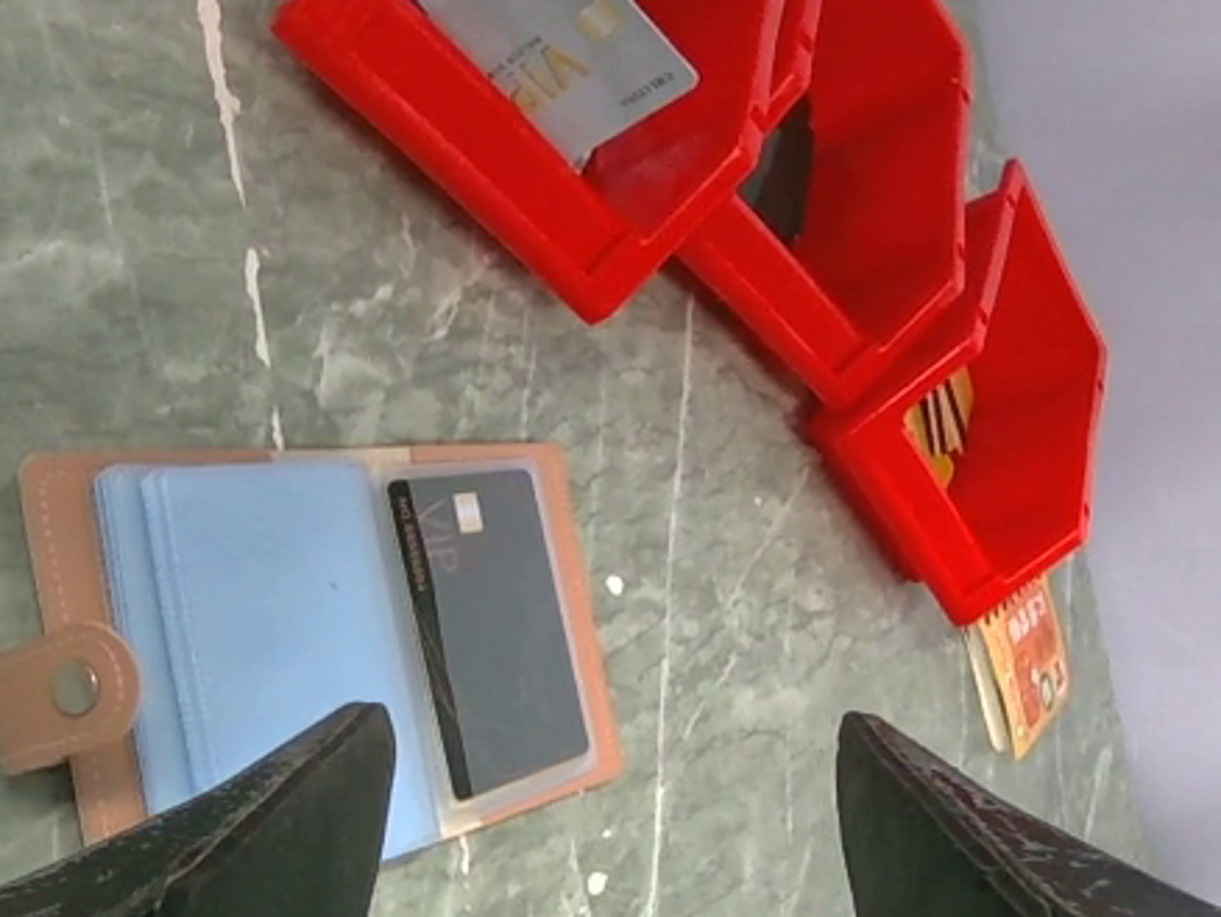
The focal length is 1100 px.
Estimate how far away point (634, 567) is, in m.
0.367
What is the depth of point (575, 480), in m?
0.352
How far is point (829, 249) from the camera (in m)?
0.465
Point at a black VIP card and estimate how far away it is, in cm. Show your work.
Pixel: (466, 522)
Edges: (458, 473), (524, 775)
Span in pixels = sqrt((524 - 458)**2 + (775 - 473)**2) = 309 px
Real span ~ 8.5 cm
Distance from the camera = focal length * real span / span in pixels = 1100 * 8.5 / 309 = 30.3 cm
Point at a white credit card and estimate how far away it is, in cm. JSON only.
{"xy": [542, 18], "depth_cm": 27.2}
